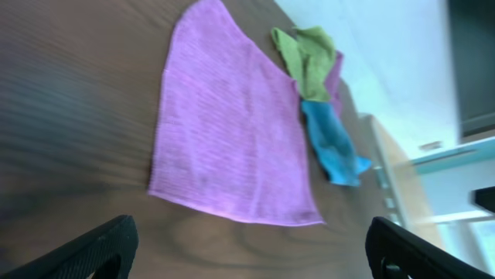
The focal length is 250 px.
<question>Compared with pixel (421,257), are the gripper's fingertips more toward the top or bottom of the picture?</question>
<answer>top</answer>
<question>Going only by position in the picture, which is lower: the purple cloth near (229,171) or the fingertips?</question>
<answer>the fingertips</answer>
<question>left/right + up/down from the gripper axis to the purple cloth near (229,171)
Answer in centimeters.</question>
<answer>left: 2.3 cm; down: 9.0 cm</answer>
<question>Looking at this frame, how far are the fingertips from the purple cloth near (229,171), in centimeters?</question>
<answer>20.0 cm</answer>
